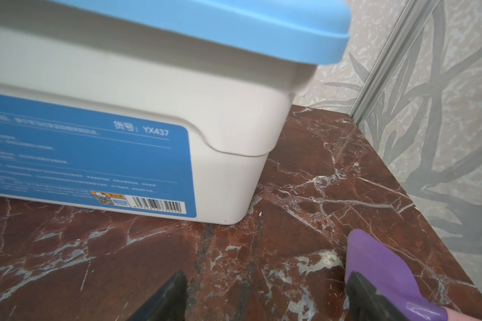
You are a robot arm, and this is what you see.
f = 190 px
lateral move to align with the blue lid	right by 1.1 centimetres
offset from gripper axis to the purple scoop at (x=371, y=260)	right by 10.8 centimetres; down by 7.2 centimetres
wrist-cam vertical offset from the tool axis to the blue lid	up by 9.9 centimetres
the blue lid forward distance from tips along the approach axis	2.0 centimetres
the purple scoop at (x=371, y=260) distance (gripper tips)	14.7 centimetres
